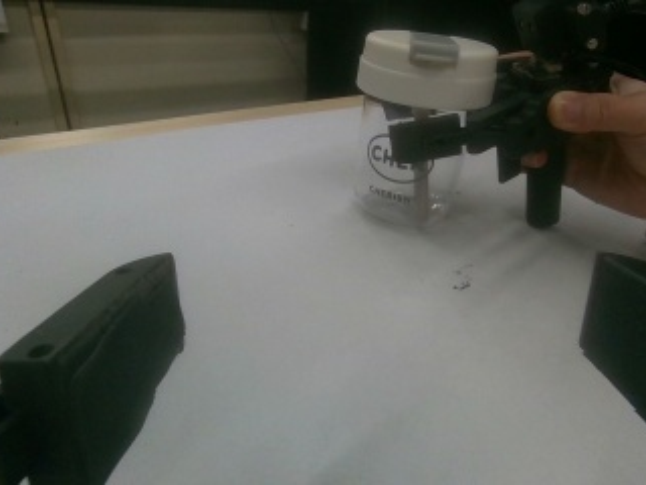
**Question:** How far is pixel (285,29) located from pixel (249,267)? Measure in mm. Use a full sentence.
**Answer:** The segment joining pixel (285,29) and pixel (249,267) has a length of 1670 millimetres.

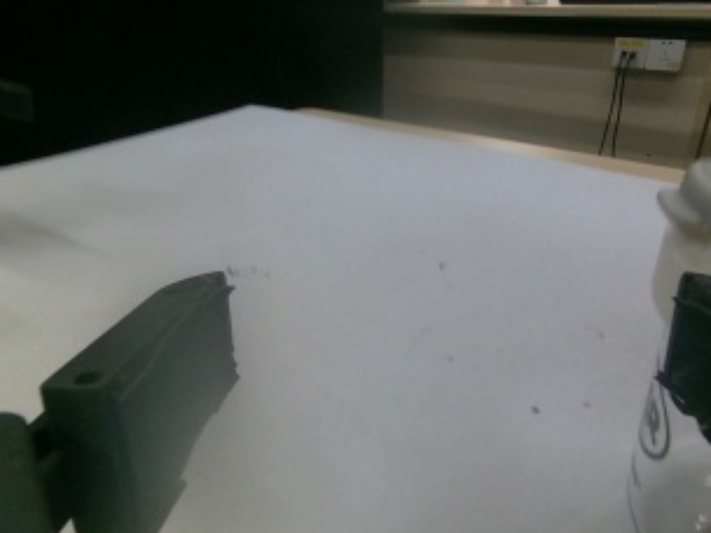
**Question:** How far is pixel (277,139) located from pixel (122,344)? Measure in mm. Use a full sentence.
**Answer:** The segment joining pixel (277,139) and pixel (122,344) has a length of 564 millimetres.

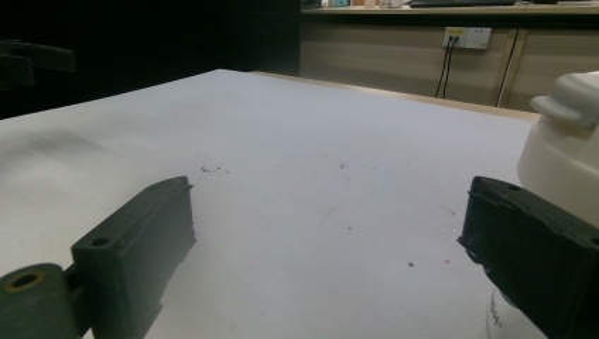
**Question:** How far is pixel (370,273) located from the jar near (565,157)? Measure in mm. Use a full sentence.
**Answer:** The segment joining pixel (370,273) and the jar near (565,157) has a length of 114 millimetres.

